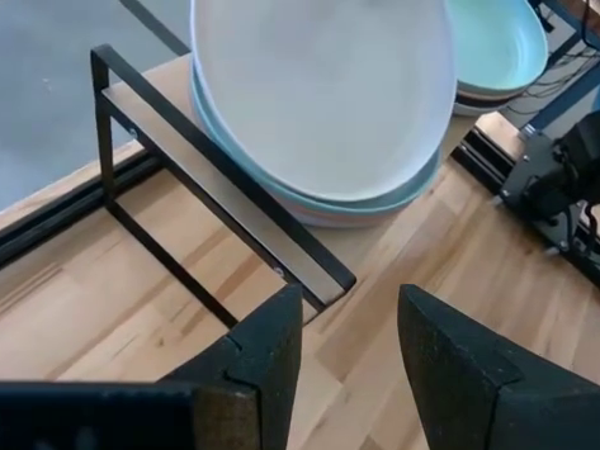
Operator: Need the left-right offset of the white plate @ x=316, y=94 wrt the fingertips.
Robot: 12 mm to the left
Operator: How far forward of the tool tip is the white plate @ x=316, y=94, along the tool axis?
Robot: approximately 206 mm
Operator: Which direction, left or right, aligns the end effector with the light blue plate @ x=398, y=204?
Robot: right
Operator: Quick check: fingertips to the light blue plate @ x=398, y=204, along the approach axis, how far?
Robot: approximately 169 mm
Operator: Homework: in the wrist camera image, how far above or below the gripper axis is the white plate @ x=316, y=94?
Robot: 48 mm up
